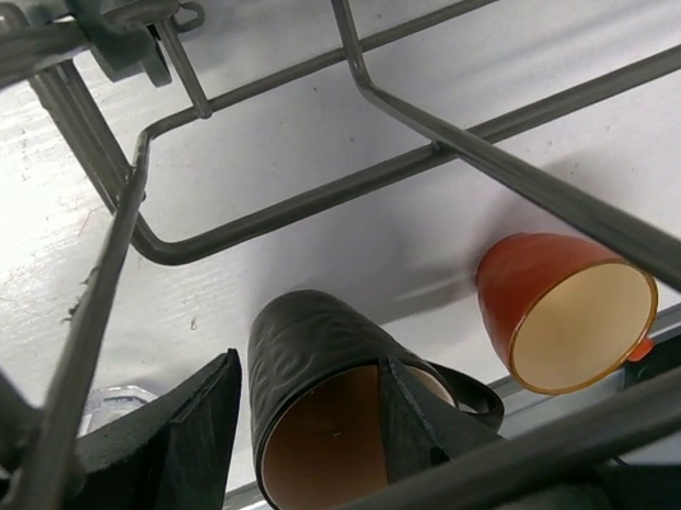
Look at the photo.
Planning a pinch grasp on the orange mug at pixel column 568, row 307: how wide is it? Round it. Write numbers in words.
Three inches.
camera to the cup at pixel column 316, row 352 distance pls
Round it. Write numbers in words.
Seven inches.
